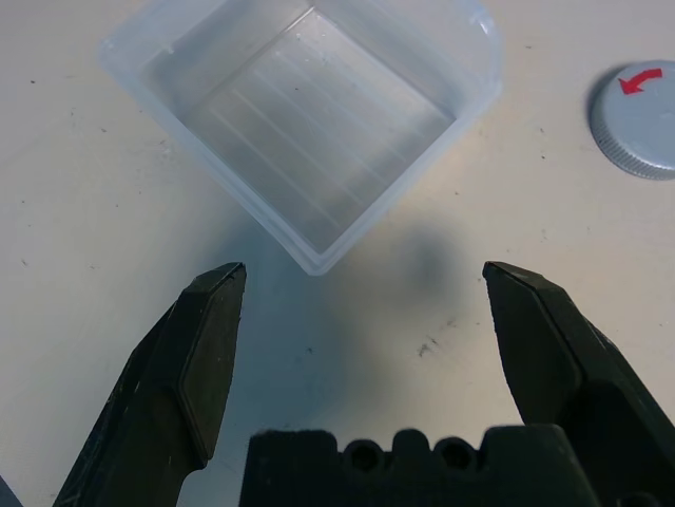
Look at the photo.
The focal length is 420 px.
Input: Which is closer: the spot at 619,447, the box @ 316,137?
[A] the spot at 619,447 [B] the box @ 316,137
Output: A
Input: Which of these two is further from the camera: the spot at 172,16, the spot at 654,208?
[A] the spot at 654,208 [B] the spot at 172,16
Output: B
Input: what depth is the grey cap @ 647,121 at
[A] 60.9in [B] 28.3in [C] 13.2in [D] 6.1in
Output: D
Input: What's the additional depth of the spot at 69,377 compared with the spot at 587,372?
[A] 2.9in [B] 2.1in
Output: A
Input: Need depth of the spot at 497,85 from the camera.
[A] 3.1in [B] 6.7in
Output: B
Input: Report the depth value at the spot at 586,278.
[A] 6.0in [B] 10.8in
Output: A
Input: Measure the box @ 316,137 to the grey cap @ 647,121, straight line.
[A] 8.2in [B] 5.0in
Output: B
